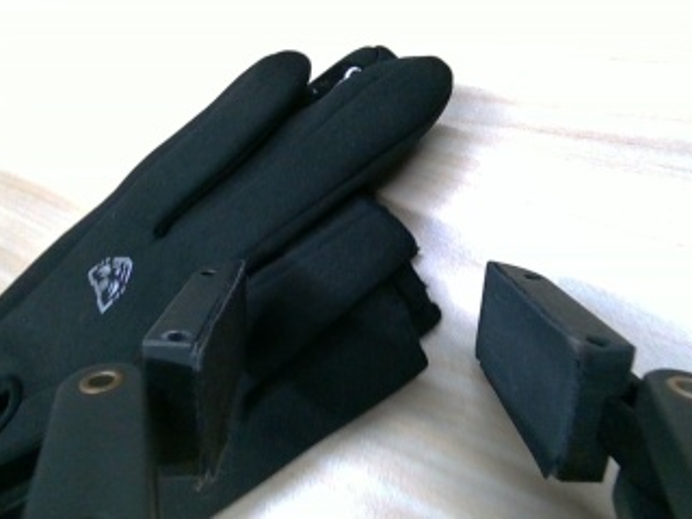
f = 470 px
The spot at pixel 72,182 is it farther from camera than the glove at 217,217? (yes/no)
yes
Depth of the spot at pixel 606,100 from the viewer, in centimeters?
Looks like 13.0 centimeters.
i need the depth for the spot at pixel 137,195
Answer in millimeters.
About 139 millimeters.
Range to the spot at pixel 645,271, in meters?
Close to 0.113 meters.
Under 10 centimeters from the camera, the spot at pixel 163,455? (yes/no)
yes
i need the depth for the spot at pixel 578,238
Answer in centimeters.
That's 11.9 centimeters.
